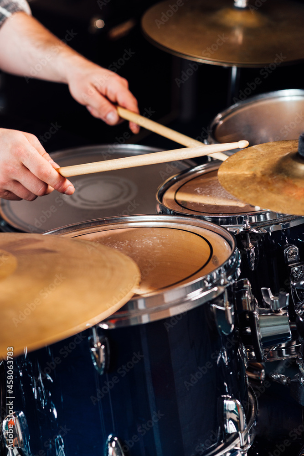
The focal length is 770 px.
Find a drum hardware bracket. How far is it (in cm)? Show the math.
Pixel: (260, 320)
Edge pixels: (246, 279), (266, 359)
Span in the image = sqrt((266 - 246)**2 + (359 - 279)**2) = 82 px
True span ~ 12.8 cm
Depth = focal length * true span / span in the image = 770 * 12.8 / 82 = 120.2 cm
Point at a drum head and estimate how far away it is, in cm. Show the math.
Pixel: (165, 249)
Edge pixels: (47, 231), (237, 263)
Span in the image = sqrt((237 - 47)**2 + (263 - 231)**2) = 193 px
True span ~ 29.2 cm
Depth = focal length * true span / span in the image = 770 * 29.2 / 193 = 116.5 cm
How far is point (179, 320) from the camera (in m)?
1.04
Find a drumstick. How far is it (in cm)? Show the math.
Pixel: (147, 159)
Edge pixels: (59, 172), (247, 143)
Span in the image = sqrt((247 - 59)**2 + (172 - 143)**2) = 190 px
True span ~ 30.5 cm
Depth = focal length * true span / span in the image = 770 * 30.5 / 190 = 123.6 cm
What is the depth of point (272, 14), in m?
1.76
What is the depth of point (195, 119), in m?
2.94
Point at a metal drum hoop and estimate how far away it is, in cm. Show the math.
Pixel: (173, 293)
Edge pixels: (44, 233), (228, 285)
Span in the image = sqrt((228 - 44)**2 + (285 - 233)**2) = 191 px
True span ~ 25.9 cm
Depth = focal length * true span / span in the image = 770 * 25.9 / 191 = 104.4 cm
